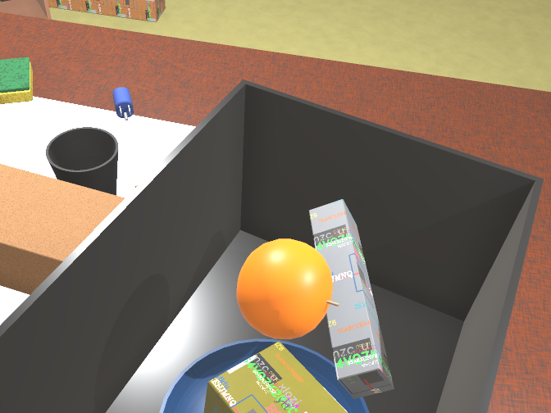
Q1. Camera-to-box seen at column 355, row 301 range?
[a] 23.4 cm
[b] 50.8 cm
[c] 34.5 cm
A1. b

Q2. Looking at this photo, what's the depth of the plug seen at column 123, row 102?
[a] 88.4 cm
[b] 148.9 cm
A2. a

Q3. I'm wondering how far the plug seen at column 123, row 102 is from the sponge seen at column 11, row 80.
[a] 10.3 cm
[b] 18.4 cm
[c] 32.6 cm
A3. b

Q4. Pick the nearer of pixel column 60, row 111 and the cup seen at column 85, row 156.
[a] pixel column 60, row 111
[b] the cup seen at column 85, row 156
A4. b

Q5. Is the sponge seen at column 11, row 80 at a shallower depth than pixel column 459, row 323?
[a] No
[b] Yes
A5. a

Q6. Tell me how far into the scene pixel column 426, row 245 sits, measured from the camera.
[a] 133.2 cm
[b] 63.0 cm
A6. b

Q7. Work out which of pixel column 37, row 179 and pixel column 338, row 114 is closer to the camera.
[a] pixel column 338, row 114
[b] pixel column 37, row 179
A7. a

